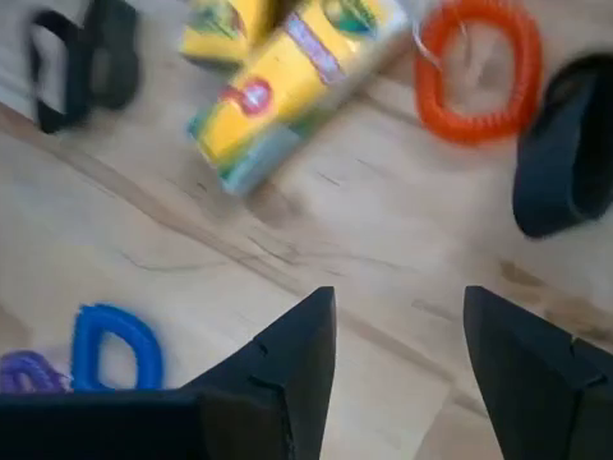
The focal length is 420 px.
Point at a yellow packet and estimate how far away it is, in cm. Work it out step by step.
Position in the image: (281, 96)
Endpoints: (262, 49), (330, 114)
Size in the image = sqrt((330 - 262)^2 + (114 - 49)^2) = 94 px
Real size: about 3.6 cm
Depth = focal length * real size / size in the image = 420 * 3.6 / 94 = 16.1 cm
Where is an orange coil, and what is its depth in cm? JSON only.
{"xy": [466, 129], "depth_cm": 14.9}
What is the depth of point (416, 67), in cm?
15.9
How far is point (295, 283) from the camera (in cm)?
17.1
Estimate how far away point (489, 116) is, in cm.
14.7
